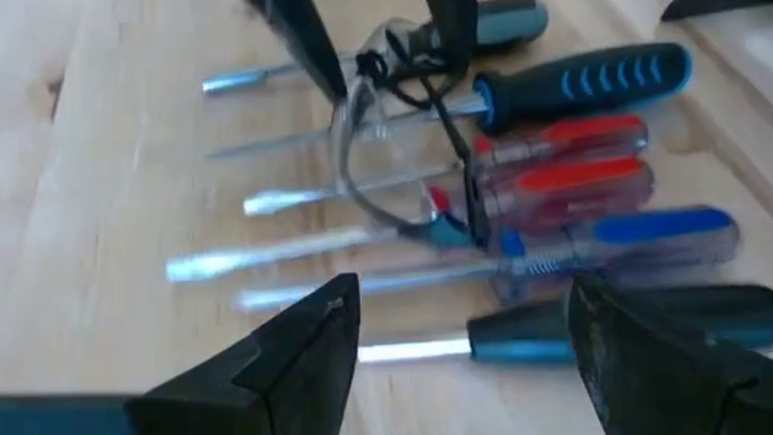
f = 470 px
Using the bare silver shaft at [467, 106] as the origin, is the black-handled screwdriver at [741, 313] up or down along the image's vertical axis? Format: JSON
Answer:
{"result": "down"}
Which way across the photo must the bare silver shaft at [467, 106] be dragged so that it reaches the black-handled screwdriver at [741, 313]? Answer right or left. Format: JSON
Answer:
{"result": "right"}
Would the fingertips move past the black-handled screwdriver at [741, 313] with the gripper advancing 2.4cm? Format: JSON
Answer:
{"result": false}
With a forward move of 6cm, do the fingertips end up beyond where they'd be level with the bare silver shaft at [467, 106]? Format: JSON
Answer:
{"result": false}
